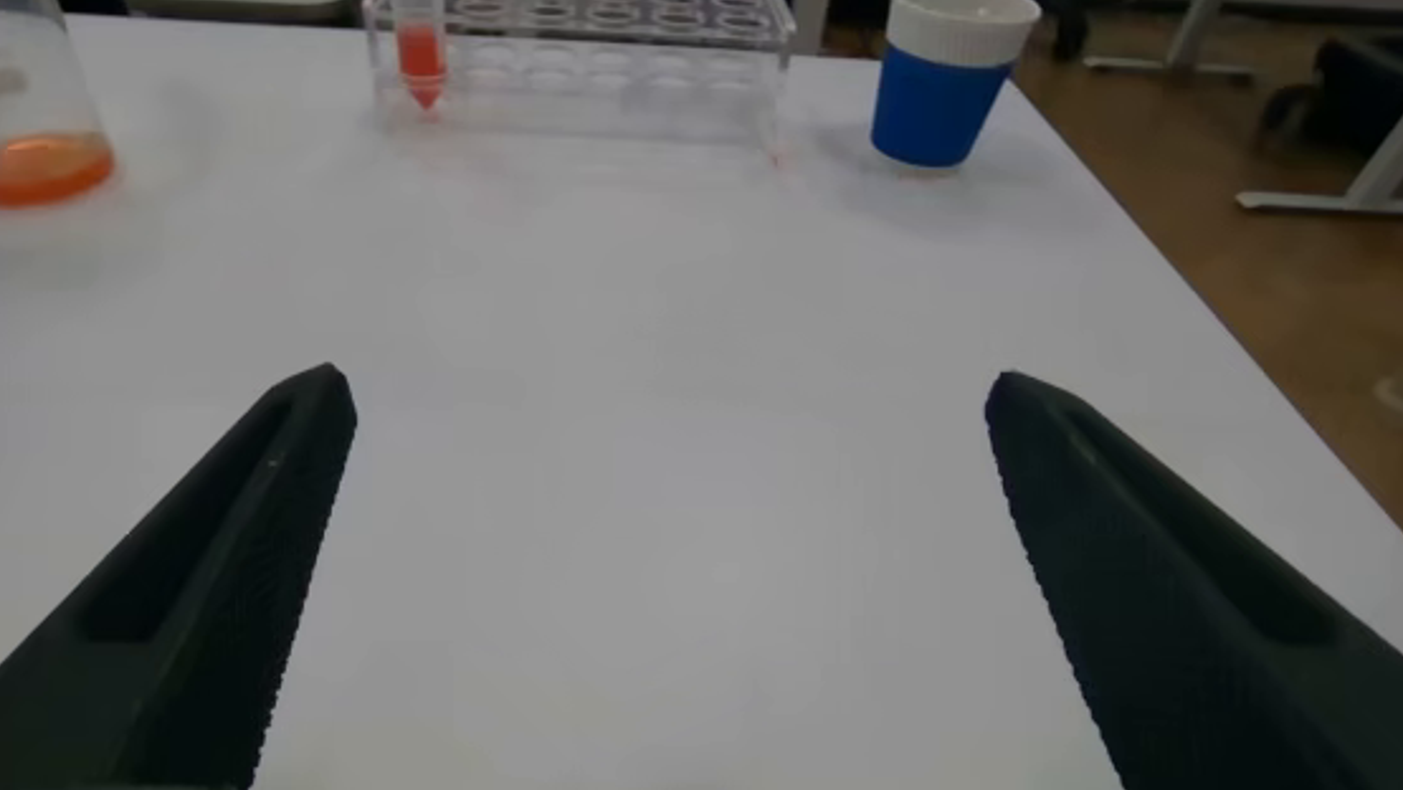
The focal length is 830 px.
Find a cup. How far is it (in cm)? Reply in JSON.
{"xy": [961, 21], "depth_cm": 41.6}
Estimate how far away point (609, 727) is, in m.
0.23
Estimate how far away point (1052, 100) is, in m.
2.47
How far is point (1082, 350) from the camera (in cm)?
37.2
